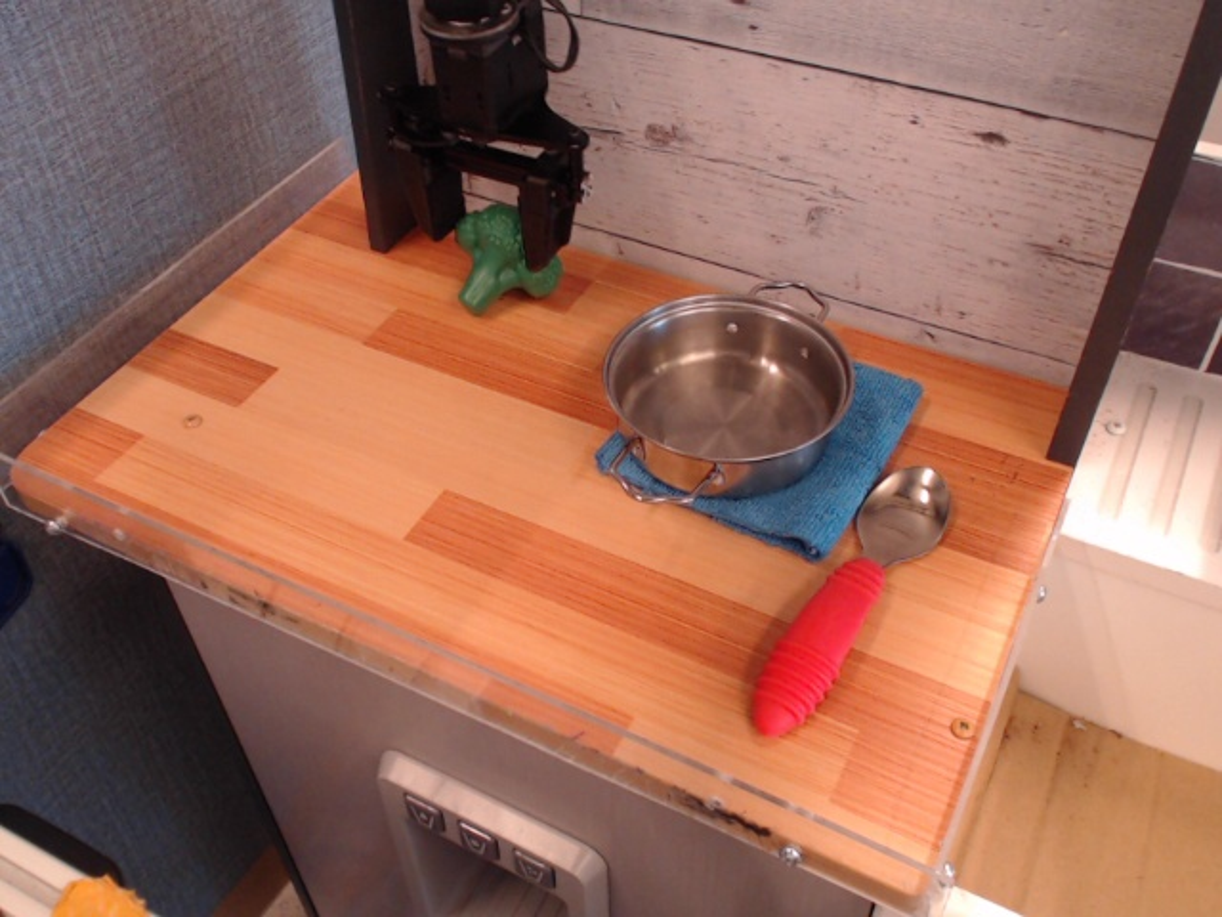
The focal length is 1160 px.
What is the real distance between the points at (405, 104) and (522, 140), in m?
0.060
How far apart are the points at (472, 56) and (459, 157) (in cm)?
5.8
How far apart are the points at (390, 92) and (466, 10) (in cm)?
7.3
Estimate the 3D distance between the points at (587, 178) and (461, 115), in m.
0.059
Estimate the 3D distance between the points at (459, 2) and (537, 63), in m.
0.055
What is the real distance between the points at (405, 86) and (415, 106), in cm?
1.7
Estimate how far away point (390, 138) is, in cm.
52.6
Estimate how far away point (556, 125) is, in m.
0.488
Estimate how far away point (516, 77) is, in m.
0.485
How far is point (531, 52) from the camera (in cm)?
48.9
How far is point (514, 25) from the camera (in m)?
0.461
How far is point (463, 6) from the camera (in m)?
0.450
